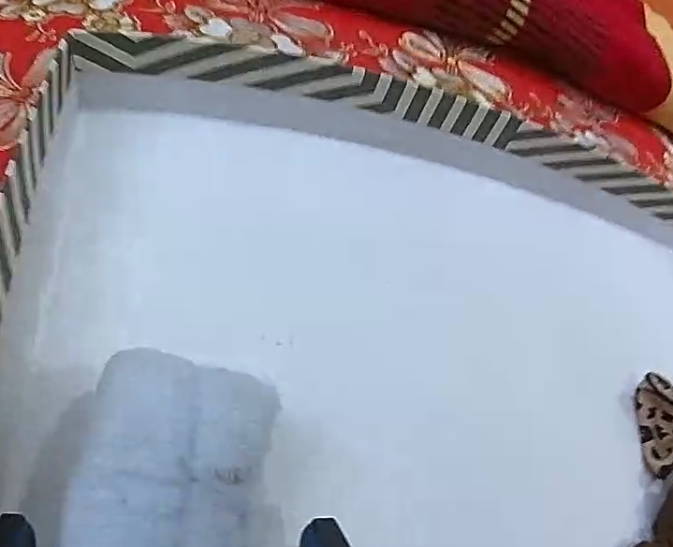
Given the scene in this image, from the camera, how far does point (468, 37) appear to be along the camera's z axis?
327 mm

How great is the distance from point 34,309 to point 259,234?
0.079 meters

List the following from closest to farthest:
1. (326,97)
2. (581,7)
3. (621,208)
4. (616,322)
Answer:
1. (326,97)
2. (616,322)
3. (621,208)
4. (581,7)

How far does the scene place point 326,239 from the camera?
204 millimetres

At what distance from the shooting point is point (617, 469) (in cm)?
20.3

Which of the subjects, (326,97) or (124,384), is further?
(326,97)

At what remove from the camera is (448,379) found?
0.192 meters

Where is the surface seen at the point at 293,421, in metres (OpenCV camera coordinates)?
(-0.012, 0.043, 0.165)

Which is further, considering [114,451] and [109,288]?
[109,288]

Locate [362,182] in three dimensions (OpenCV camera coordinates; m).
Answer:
(0.011, -0.036, 0.226)

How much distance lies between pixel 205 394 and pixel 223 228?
80 mm

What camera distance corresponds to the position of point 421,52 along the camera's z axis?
30.5cm

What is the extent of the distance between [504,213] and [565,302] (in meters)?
0.045

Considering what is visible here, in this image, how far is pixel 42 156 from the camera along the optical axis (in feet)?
0.522

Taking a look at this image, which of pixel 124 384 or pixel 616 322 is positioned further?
pixel 616 322

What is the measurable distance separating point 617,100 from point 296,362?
32.6 centimetres

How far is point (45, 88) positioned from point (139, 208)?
0.052 metres

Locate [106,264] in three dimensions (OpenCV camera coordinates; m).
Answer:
(-0.071, -0.004, 0.170)

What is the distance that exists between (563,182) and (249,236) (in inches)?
6.25

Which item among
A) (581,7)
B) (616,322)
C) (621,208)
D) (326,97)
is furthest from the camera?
(581,7)

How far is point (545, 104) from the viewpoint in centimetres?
32.9

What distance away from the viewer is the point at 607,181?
26.2cm

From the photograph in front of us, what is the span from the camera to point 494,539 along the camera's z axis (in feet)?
0.553
